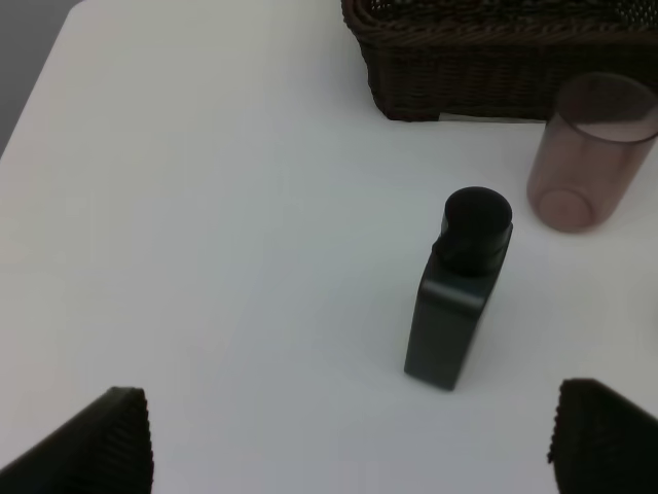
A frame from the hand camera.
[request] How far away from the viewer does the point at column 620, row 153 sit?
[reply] 37.2 cm.
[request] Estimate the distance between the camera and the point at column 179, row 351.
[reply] 39.5 cm.
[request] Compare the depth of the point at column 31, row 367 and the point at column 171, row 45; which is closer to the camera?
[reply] The point at column 31, row 367.
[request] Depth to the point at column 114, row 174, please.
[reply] 47.8 cm.
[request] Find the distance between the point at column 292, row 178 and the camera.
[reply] 47.8 cm.
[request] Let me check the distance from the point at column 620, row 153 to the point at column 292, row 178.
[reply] 22.7 cm.
